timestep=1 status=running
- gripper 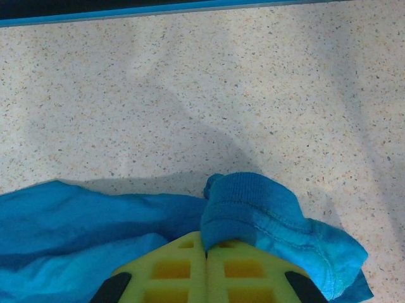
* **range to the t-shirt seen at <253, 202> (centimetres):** 9.0
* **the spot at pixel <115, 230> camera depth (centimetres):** 25.7
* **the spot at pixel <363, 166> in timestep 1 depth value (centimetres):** 27.9
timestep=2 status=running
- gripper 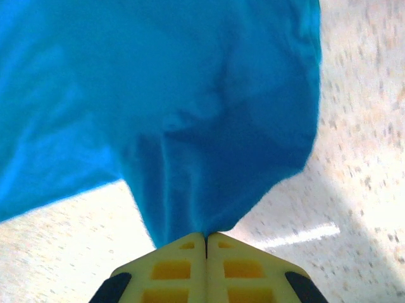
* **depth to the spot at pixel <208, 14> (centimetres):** 19.3
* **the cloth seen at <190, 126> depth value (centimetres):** 21.0
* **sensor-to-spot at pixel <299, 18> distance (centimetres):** 16.7
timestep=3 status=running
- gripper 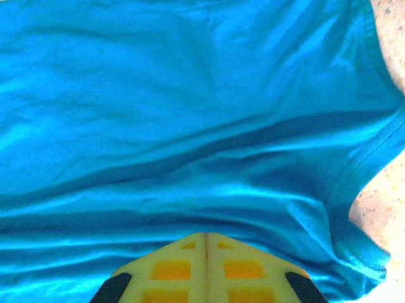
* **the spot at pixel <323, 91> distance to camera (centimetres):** 18.5
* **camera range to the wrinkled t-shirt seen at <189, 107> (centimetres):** 21.0
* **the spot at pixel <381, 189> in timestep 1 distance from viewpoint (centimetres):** 27.2
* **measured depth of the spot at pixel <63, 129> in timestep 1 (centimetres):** 29.6
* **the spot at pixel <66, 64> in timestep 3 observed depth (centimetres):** 22.7
